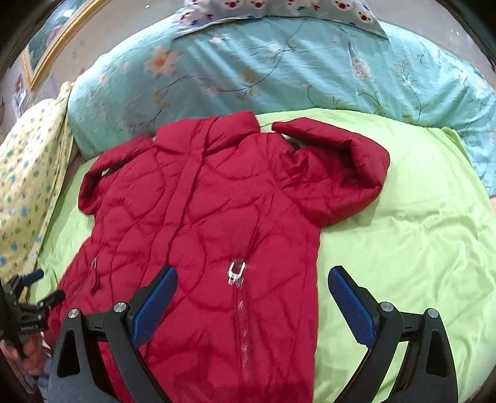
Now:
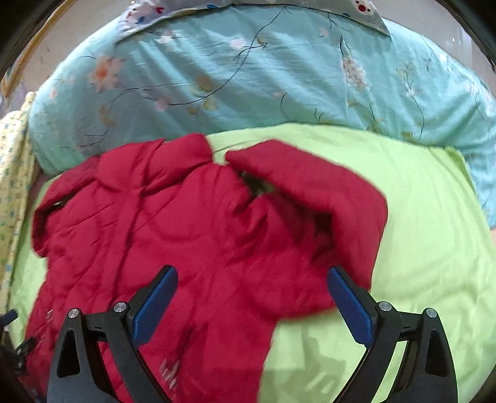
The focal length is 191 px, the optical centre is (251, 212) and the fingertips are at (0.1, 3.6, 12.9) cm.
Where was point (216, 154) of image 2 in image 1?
[261, 128]
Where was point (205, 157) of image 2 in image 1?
[255, 127]
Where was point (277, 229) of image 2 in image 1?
[315, 167]
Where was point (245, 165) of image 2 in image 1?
[289, 129]
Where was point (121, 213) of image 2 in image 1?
[185, 167]
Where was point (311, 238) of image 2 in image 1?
[339, 171]
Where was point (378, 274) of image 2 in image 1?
[387, 199]
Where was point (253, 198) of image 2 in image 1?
[295, 150]
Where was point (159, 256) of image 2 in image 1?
[225, 191]
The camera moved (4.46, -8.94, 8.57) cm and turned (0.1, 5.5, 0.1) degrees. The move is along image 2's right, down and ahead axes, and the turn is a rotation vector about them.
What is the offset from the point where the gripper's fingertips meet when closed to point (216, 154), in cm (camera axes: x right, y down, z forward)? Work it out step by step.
In image 1: (261, 128)
Lens distortion: too large to triangulate
Estimated depth ≈ 34.0 cm
Right of the camera ≈ -6.6 cm
Down from the camera ≈ -10.8 cm
From the fingertips = (right, down, depth) − fingertips = (-6.6, -10.8, 34.0) − (0.1, 3.6, 12.9) = (-6.7, -14.4, 21.1) cm
Between the fingers? no
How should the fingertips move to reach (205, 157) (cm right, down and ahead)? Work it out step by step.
In image 1: (255, 127)
Lens distortion: too large to triangulate
Estimated depth ≈ 30.3 cm
Right of the camera ≈ -7.7 cm
Down from the camera ≈ -9.2 cm
From the fingertips = (right, down, depth) − fingertips = (-7.7, -9.2, 30.3) − (0.1, 3.6, 12.9) = (-7.8, -12.8, 17.4) cm
Between the fingers? no
